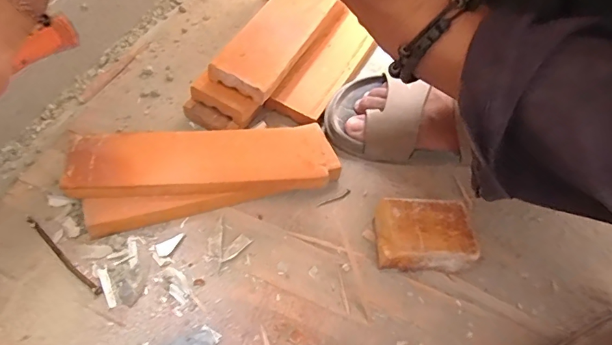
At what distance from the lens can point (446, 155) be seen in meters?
0.437

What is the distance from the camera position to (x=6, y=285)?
31.5 centimetres

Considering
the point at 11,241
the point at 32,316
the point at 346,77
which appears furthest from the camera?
the point at 346,77

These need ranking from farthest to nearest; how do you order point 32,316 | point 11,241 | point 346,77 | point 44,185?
point 346,77 → point 44,185 → point 11,241 → point 32,316

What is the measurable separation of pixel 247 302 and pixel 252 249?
47 mm

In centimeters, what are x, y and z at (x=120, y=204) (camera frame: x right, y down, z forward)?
(-15.6, 2.7, 34.7)

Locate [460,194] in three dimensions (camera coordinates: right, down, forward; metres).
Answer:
(0.150, 0.022, 0.432)

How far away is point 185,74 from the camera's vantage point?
470 mm

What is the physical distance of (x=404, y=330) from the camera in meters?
0.343

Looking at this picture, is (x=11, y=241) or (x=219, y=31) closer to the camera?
(x=11, y=241)

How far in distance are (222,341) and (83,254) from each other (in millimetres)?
136

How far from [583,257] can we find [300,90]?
0.310 meters

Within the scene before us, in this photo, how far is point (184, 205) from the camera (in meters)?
0.361

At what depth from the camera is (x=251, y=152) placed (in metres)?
0.379

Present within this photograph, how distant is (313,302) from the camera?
34.6 centimetres

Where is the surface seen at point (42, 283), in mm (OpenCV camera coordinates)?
(-210, 88, 321)

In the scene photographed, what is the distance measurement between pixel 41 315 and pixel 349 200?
27.4 cm

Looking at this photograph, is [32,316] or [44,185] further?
[44,185]

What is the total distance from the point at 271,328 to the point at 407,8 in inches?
9.54

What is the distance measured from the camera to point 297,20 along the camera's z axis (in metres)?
0.457

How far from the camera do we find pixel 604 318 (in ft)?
1.217

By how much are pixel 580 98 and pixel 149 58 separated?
423 millimetres

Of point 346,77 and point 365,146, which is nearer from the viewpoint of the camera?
point 365,146
